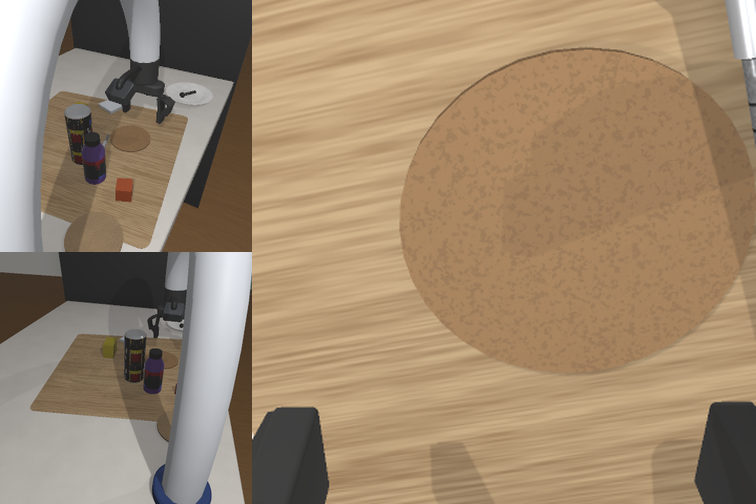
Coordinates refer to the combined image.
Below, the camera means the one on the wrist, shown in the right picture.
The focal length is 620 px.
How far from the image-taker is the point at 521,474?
0.761 feet

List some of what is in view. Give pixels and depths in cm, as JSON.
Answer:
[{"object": "plug", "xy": [752, 39], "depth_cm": 15.4}, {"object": "coaster", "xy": [577, 209], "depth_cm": 17.9}]

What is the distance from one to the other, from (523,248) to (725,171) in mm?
60

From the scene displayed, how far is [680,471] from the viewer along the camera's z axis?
23.3cm

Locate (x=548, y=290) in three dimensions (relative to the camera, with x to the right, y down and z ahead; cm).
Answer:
(1.4, 1.2, 19.1)

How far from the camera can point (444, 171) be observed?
6.80 inches

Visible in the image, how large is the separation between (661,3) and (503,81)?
0.147 ft

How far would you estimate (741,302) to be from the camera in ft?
0.655

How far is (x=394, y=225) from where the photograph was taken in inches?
7.26

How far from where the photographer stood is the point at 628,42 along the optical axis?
0.532 ft

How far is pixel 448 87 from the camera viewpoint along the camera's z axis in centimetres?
16.6

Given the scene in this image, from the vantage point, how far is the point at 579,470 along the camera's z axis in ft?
0.759

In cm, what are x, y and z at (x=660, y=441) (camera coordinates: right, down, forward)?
(5.5, 6.7, 22.6)
